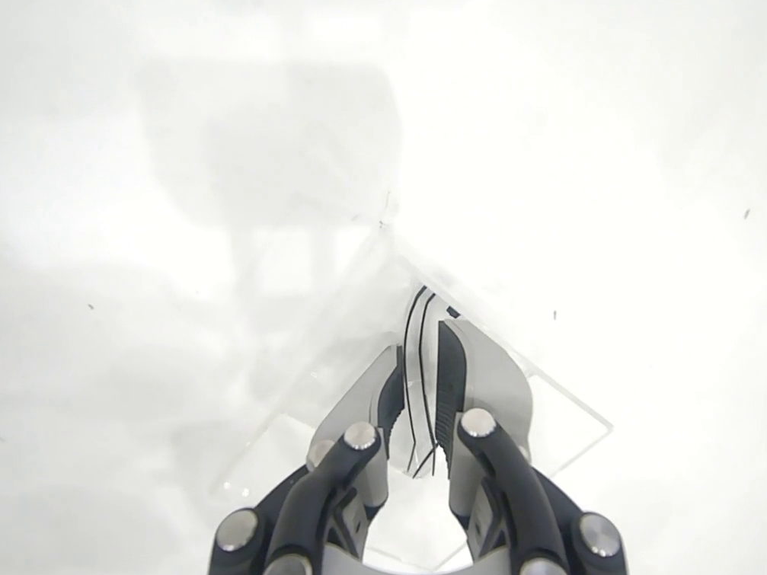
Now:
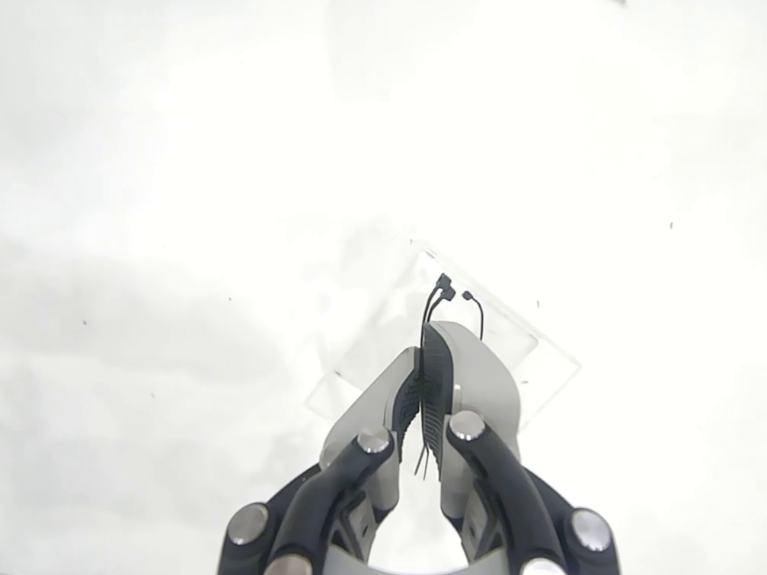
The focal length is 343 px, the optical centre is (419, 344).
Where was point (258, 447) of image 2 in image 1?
[182, 491]
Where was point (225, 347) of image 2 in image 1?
[105, 378]
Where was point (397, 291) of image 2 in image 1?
[360, 300]
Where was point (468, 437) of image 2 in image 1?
moved
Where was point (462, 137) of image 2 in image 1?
[466, 55]
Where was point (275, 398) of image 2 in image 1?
[196, 437]
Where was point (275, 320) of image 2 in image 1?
[179, 340]
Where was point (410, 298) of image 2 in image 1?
[380, 309]
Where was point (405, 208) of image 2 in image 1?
[371, 177]
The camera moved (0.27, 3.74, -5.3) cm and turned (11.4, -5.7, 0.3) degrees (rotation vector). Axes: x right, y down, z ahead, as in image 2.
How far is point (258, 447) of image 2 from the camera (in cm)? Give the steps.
Match in image 1: (182, 491)
Lens distortion: small
Without the rotation = (182, 491) rotated by (-11.4, 5.7, -0.3) degrees = (208, 569)
Parallax in y = 569 − 447 = 122 px
Pixels from centre = 569 − 344 = 225 px
Depth = (focal length × move down − pixels from centre × move ahead) / parallax = (343 × 3.74 − 225 × (-5.3)) / 122 = (1282.82 − (-1192.5)) / 122 = 2475.32 / 122 = 20.3 cm
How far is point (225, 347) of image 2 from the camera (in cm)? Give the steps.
Match in image 1: (105, 378)
Lens distortion: small
Without the rotation = (105, 378) rotated by (-11.4, 5.7, -0.3) degrees = (153, 445)
Parallax in y = 445 − 347 = 98 px
Pixels from centre = 445 − 344 = 101 px
Depth = (focal length × move down − pixels from centre × move ahead) / parallax = (343 × 3.74 − 101 × (-5.3)) / 98 = (1282.82 − (-535.3)) / 98 = 1818.12 / 98 = 18.6 cm
